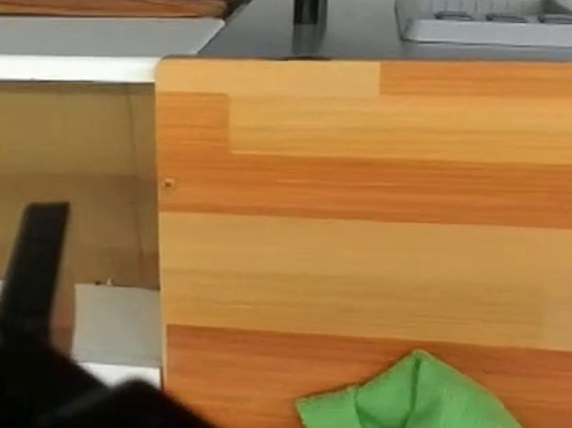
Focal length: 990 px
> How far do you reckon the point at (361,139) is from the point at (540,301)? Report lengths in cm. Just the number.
11.1
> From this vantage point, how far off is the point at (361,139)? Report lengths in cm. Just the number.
46.1
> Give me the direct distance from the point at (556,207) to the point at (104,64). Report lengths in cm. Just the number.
22.1
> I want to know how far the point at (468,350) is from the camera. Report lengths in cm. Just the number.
48.7
